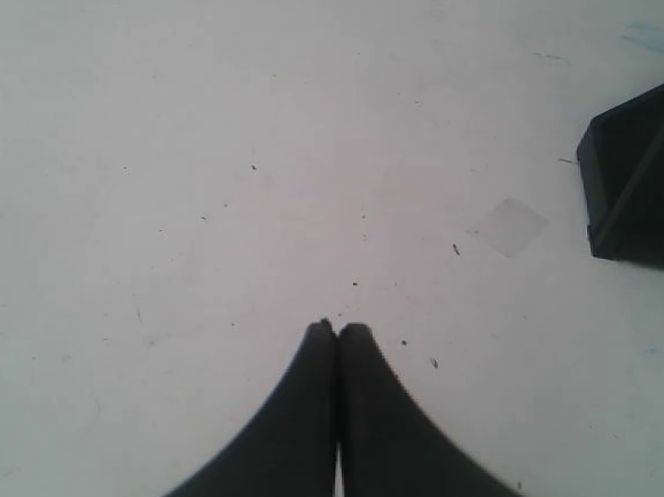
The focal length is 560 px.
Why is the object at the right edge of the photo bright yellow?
It's actually black, not yellow.
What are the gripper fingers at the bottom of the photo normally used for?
Grasping and holding objects.
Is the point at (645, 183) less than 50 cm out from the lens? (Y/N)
Y
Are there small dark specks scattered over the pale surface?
Yes, small dark specks are scattered across it.
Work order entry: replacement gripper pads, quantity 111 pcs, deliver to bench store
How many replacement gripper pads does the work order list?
111 pcs
